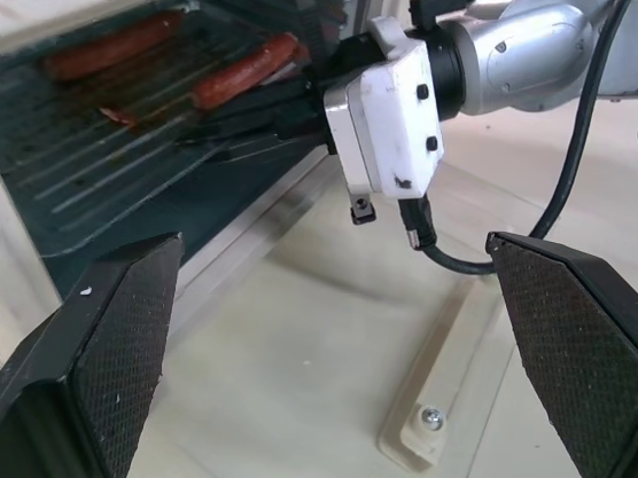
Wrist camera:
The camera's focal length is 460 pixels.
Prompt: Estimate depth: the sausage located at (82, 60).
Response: 280 millimeters

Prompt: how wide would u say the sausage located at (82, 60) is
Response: 19 millimeters

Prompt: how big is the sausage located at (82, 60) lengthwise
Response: 97 millimeters

